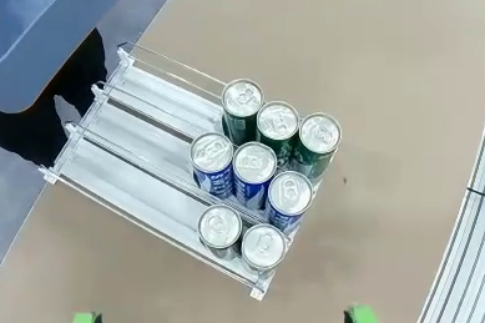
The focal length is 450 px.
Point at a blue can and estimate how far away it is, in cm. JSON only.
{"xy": [211, 150], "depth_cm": 52.6}
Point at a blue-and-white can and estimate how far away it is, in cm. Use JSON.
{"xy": [291, 193], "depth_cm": 50.6}
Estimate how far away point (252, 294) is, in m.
0.60
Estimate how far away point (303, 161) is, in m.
0.57
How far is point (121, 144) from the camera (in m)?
0.68
